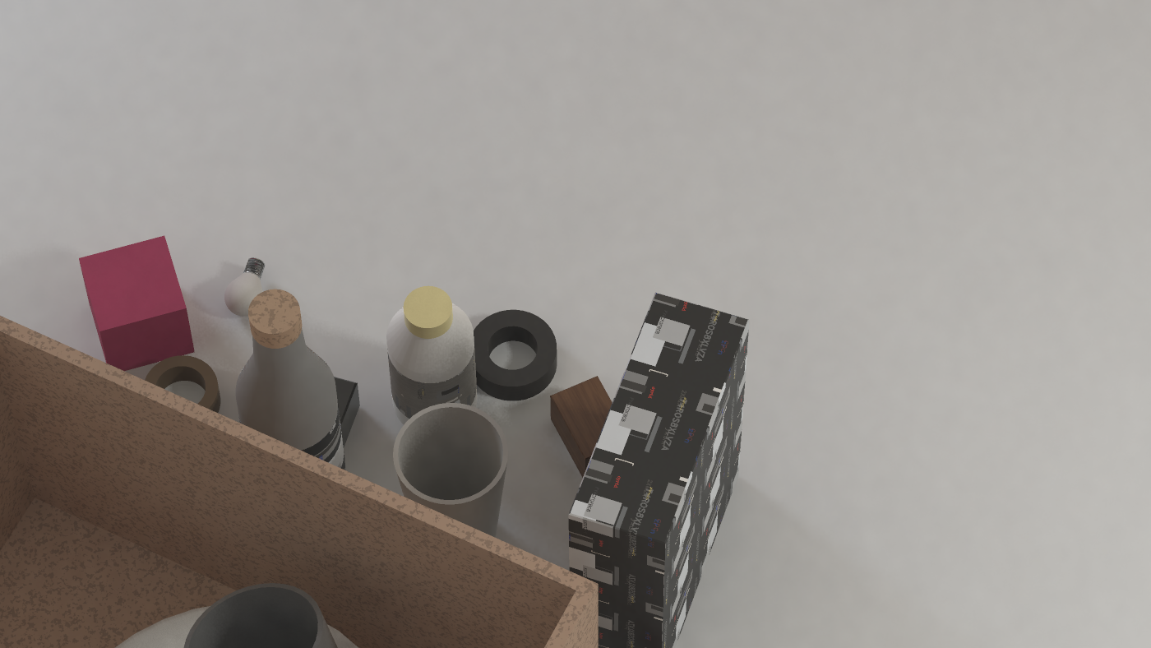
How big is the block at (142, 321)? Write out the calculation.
Real size ≈ 7.8 cm
Edges: (122, 247), (153, 363)
Apparent size = √((153 - 122)² + (363 - 247)²) = 120 px
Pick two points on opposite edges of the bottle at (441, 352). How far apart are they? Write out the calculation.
Real size ≈ 5.3 cm
Edges: (388, 357), (474, 349)
Apparent size = √((474 - 388)² + (357 - 349)²) = 86 px
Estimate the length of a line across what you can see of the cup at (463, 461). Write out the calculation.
Real size ≈ 7.3 cm
Edges: (398, 433), (504, 480)
Apparent size = √((504 - 398)² + (480 - 433)²) = 116 px
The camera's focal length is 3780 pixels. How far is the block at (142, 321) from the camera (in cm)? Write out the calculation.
Depth = focal length × real size / apparent size = 3780 × 7.8 / 120 = 245.7 cm
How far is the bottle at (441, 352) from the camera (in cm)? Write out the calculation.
Depth = focal length × real size / apparent size = 3780 × 5.3 / 86 = 233.0 cm
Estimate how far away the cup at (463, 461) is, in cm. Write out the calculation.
Depth = focal length × real size / apparent size = 3780 × 7.3 / 116 = 237.9 cm
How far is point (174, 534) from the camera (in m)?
2.316
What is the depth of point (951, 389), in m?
2.415
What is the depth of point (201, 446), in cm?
218.5
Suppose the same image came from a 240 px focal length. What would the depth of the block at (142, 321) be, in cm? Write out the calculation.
Depth = focal length × real size / apparent size = 240 × 7.8 / 120 = 15.6 cm
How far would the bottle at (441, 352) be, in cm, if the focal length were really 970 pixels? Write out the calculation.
Depth = focal length × real size / apparent size = 970 × 5.3 / 86 = 59.8 cm
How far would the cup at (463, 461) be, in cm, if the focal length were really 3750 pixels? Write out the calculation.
Depth = focal length × real size / apparent size = 3750 × 7.3 / 116 = 236.0 cm
